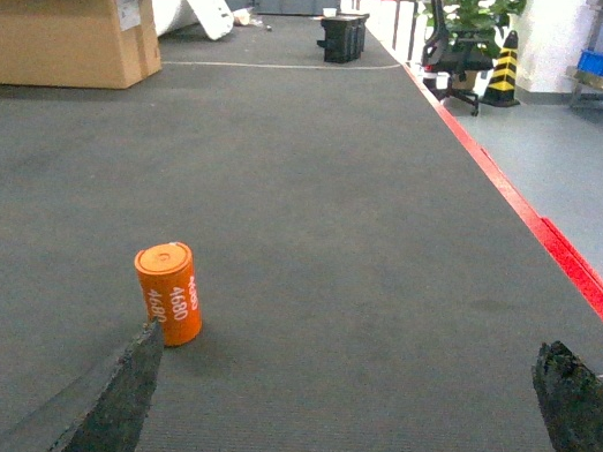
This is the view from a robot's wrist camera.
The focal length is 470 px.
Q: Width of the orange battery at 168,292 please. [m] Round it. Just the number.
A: 0.04
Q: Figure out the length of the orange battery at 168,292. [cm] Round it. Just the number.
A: 9
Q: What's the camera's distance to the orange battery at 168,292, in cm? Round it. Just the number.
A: 37
